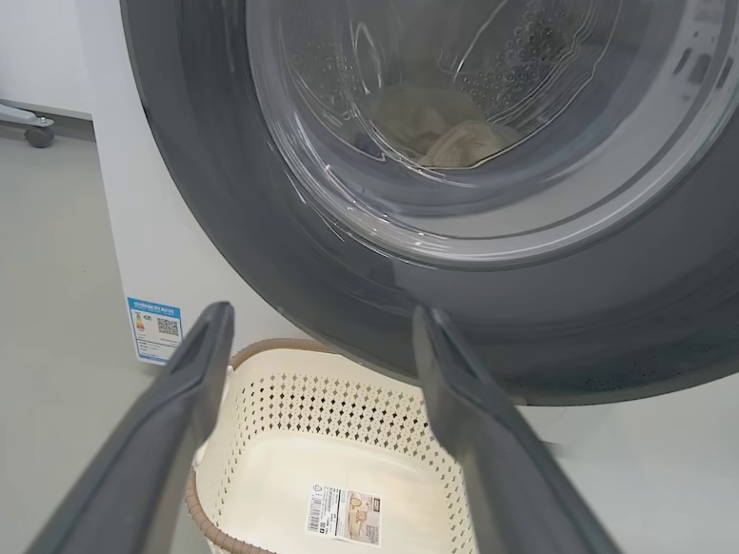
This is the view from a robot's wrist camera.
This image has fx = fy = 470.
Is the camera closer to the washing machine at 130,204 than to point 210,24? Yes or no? No.
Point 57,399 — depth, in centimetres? Maybe 56.9 cm.
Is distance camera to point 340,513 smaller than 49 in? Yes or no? Yes.
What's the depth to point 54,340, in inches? Maybe 25.2 in.
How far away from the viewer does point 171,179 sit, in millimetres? Approximately 395 mm.
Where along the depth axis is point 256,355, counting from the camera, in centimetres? Roughly 50.9 cm from the viewpoint.
